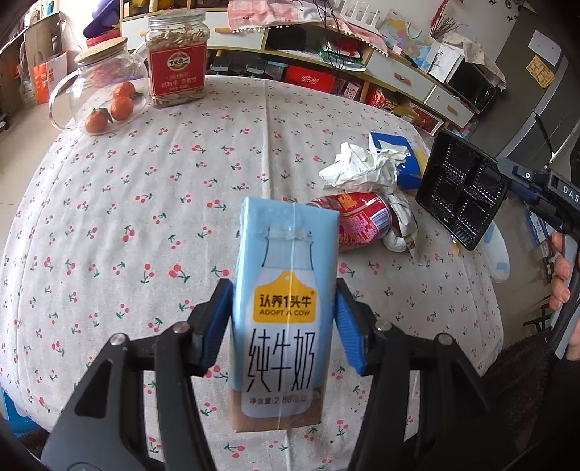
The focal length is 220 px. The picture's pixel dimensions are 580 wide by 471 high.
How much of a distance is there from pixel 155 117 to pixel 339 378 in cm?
38.6

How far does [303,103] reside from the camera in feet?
1.17

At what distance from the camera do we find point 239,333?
0.280ft

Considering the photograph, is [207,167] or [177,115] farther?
[177,115]

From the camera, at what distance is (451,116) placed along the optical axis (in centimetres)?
107.6

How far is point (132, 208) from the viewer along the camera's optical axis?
18.7 cm

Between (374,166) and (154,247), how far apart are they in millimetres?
219

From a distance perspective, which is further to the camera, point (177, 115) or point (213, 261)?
point (177, 115)

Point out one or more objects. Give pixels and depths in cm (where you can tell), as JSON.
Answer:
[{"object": "cherry-print tablecloth", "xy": [145, 216], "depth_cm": 18.7}, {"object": "glass teapot", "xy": [102, 79]}, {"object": "light-blue milk carton", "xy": [287, 290], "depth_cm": 9.3}, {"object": "crushed red can", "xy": [358, 218], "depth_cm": 20.9}]

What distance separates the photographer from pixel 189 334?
0.229 ft

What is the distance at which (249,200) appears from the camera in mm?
98

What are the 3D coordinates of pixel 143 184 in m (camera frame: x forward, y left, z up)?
(0.203, 0.147, 0.046)

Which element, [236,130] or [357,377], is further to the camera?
[236,130]

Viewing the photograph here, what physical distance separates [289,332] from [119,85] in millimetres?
428

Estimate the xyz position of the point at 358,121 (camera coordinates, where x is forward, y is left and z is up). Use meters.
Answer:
(0.371, -0.148, 0.202)

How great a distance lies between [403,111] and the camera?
3.484ft

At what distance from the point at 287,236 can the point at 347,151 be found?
15.2cm

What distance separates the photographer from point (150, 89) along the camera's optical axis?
0.800 feet
